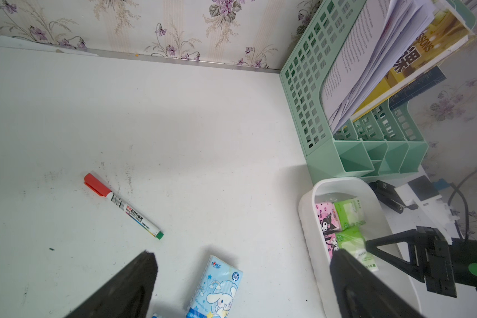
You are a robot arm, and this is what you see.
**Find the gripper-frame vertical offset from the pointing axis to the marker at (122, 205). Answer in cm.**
Down 10 centimeters

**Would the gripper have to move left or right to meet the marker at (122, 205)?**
Left

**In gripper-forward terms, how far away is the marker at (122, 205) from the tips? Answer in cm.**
15 centimeters

